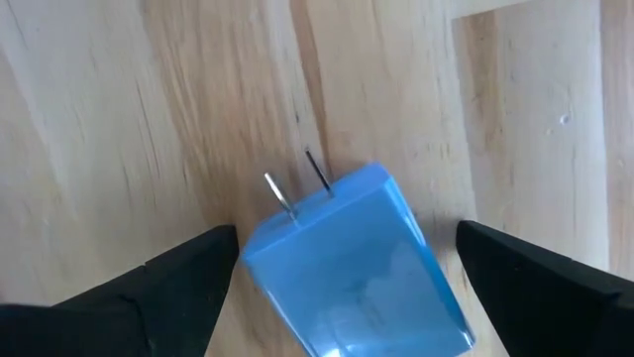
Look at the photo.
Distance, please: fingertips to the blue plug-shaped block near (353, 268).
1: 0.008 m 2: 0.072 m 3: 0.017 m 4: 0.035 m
4: 0.035 m
